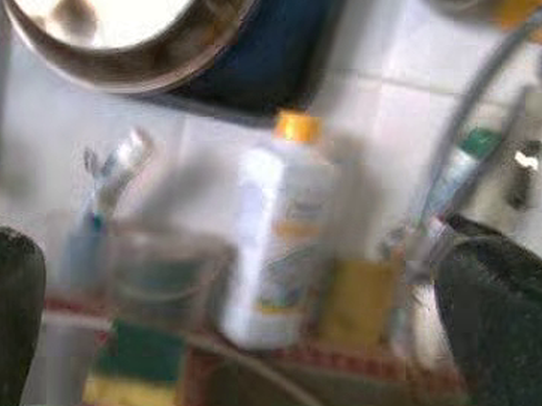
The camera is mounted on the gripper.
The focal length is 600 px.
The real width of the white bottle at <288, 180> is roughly 8 centimeters.
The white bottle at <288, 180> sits 54 centimeters from the camera.
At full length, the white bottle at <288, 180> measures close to 23 centimeters.
